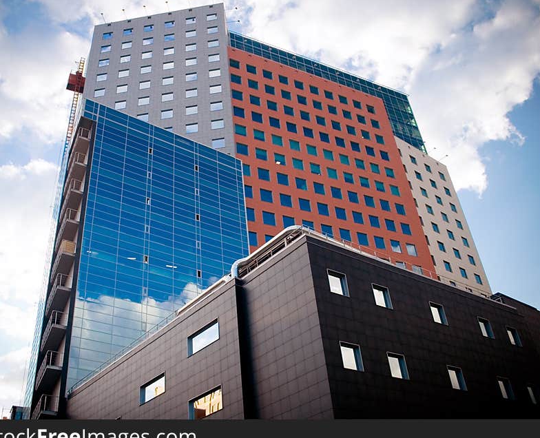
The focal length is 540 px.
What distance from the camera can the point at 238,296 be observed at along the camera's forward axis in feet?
92.4

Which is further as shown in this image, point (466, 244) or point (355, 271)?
point (466, 244)

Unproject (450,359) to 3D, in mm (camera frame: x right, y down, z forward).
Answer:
(9400, 7286, 28066)

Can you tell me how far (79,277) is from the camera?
42924 mm

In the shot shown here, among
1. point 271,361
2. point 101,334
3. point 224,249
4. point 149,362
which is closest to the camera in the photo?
point 271,361

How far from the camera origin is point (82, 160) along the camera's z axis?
5131 cm

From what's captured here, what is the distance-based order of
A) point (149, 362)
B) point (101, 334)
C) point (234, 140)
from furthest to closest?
1. point (234, 140)
2. point (101, 334)
3. point (149, 362)

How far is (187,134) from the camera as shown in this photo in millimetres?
61652

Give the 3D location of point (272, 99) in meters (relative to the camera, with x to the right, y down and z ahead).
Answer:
(0.32, -15.40, 70.22)

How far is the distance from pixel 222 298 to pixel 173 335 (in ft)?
14.4

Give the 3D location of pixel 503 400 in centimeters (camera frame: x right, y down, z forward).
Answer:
(1256, 975, 2893)

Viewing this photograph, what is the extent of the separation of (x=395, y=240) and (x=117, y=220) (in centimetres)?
3236

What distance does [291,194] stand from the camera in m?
61.2

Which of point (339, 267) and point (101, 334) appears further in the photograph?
point (101, 334)

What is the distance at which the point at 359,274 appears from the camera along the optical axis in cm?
2740

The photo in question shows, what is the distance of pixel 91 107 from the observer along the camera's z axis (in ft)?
177

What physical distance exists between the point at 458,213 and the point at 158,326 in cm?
4992

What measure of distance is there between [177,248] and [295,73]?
37135 millimetres

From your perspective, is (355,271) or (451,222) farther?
(451,222)

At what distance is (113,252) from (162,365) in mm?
17685

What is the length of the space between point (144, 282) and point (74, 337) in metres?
7.47

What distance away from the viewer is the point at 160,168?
177 ft

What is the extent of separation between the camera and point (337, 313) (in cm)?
2462
